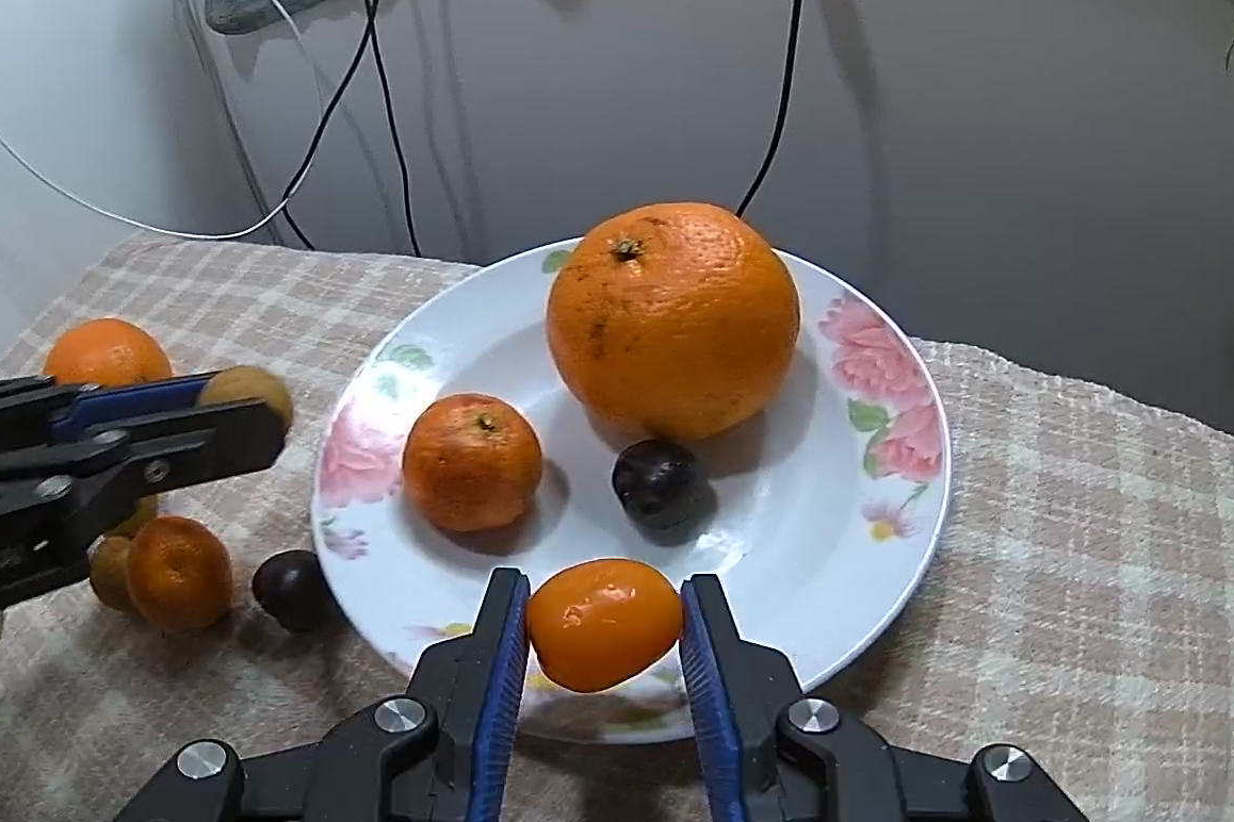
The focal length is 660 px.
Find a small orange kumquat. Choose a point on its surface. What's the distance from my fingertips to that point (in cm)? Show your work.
Where the fingertips would meet: pixel (601, 607), depth ≈ 12.9 cm
Small orange kumquat: pixel (603, 622), depth ≈ 10.6 cm
Ahead = object depth − fingertip depth = 10.6 − 12.9 = -2.3 cm
Right of the fingertips ≈ 0.0 cm
Down from the fingertips ≈ -0.4 cm
Distance = √(ahead² + right² + down²) = √((-2.3)² + 0.0² + (-0.4)²) = 2.3 cm
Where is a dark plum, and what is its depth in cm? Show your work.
Position in the image: (658, 479)
Edges: (639, 442), (680, 525)
Size in pixels = √((680 − 639)² + (525 − 442)²) = 93 px
Physical size ≈ 2.5 cm
Depth = focal length × physical size / size in pixels = 660 × 2.5 / 93 = 17.7 cm
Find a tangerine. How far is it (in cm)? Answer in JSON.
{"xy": [178, 571], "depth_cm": 16.4}
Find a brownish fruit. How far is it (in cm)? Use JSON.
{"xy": [112, 571], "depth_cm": 17.3}
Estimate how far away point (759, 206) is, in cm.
36.9
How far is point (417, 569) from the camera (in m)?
0.163
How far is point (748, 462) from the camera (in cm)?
19.2
